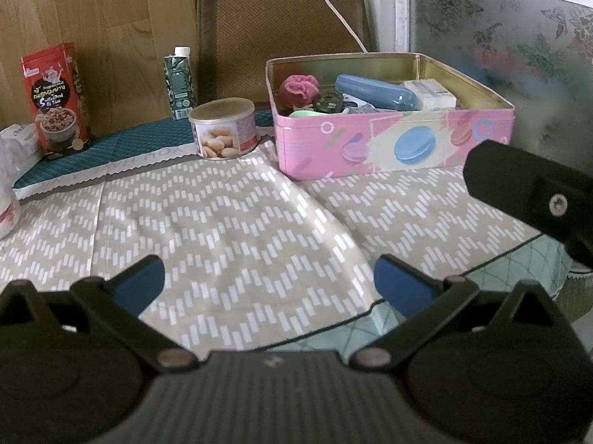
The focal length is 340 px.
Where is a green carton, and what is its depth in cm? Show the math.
Pixel: (180, 82)
Endpoints: (165, 84), (193, 81)
Apparent span = √((193 − 165)² + (84 − 81)²) = 28 px
Physical span ≈ 5.1 cm
Distance from the camera = focal length × physical span / apparent span = 340 × 5.1 / 28 = 61.9 cm
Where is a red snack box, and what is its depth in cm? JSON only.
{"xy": [56, 100], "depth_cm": 46.1}
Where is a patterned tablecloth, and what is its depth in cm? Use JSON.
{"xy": [220, 222], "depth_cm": 30.8}
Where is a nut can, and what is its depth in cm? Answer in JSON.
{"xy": [224, 134], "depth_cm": 39.9}
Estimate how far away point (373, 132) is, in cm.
33.4
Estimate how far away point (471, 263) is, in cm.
24.0
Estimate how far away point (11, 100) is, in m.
0.511
